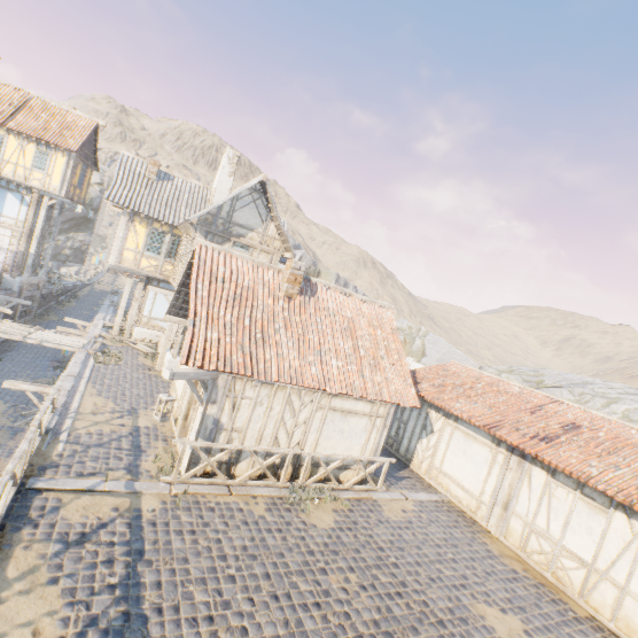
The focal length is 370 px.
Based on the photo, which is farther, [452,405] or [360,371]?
[452,405]

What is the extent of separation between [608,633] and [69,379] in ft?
55.0

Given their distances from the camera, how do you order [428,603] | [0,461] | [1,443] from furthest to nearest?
[1,443] > [0,461] > [428,603]

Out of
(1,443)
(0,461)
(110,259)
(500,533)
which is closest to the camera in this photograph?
(500,533)

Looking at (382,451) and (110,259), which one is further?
(110,259)

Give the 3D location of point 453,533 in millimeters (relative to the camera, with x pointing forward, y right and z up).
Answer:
(10880, 3968, -6324)

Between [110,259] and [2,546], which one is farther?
[110,259]

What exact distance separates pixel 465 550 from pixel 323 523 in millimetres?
4193

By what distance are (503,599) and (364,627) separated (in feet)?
13.5

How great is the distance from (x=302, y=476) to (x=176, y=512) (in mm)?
3612

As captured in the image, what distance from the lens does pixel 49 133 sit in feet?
76.8

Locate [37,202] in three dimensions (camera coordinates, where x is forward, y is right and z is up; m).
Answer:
(23.96, -18.64, 7.67)

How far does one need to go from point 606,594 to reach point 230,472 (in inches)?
380

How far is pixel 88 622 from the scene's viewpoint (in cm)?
511

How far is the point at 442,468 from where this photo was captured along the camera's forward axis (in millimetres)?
13708

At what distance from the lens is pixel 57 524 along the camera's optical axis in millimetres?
6595

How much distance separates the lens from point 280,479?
1018 centimetres

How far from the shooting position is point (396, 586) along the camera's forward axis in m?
7.84

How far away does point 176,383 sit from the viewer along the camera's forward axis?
13599mm

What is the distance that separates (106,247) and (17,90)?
1353 inches

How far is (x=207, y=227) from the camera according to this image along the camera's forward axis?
1628 cm

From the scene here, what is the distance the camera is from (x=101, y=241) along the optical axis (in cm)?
5523

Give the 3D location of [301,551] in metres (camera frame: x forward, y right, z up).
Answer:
(7.98, -0.39, -5.08)
